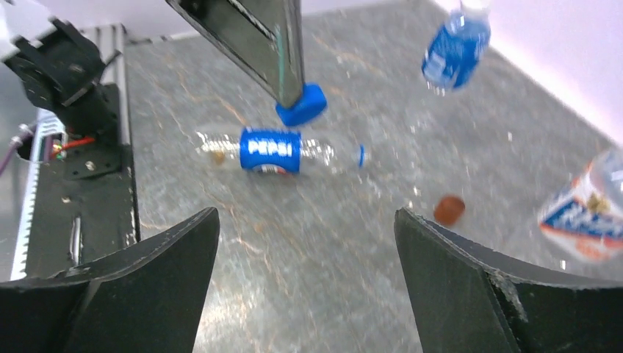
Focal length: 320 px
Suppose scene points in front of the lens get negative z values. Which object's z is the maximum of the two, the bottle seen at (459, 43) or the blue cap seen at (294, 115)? The blue cap.
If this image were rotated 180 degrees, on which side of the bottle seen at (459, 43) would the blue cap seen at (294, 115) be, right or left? Right.
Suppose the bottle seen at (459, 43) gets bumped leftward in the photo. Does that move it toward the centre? Yes.
